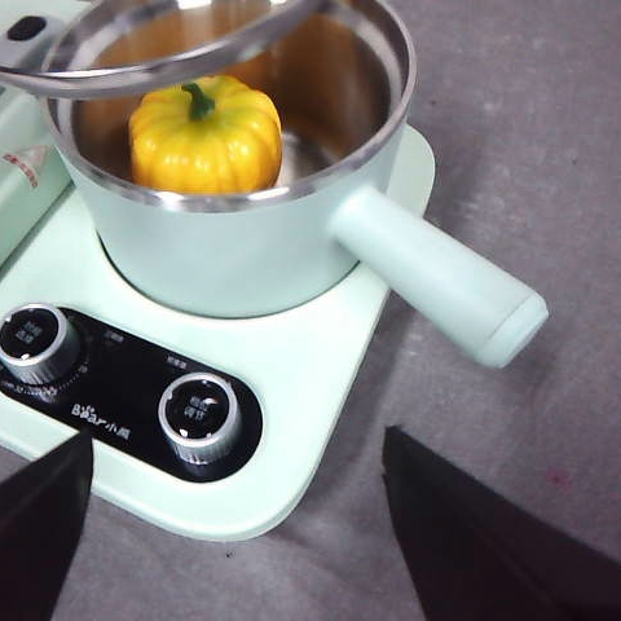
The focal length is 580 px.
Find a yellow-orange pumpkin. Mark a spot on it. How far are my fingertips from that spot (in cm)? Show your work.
Where the fingertips would meet: at (240, 448), depth ≈ 12.3 cm
Yellow-orange pumpkin: at (206, 136), depth ≈ 28.1 cm
Ahead = object depth − fingertip depth = 28.1 − 12.3 = 15.8 cm
Right of the fingertips ≈ -1.5 cm
Down from the fingertips ≈ -11.3 cm
Total distance = √(ahead² + right² + down²) = √(15.8² + (-1.5)² + (-11.3)²) = 19.5 cm
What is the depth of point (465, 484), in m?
0.094
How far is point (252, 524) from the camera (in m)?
0.233
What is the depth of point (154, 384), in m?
0.264
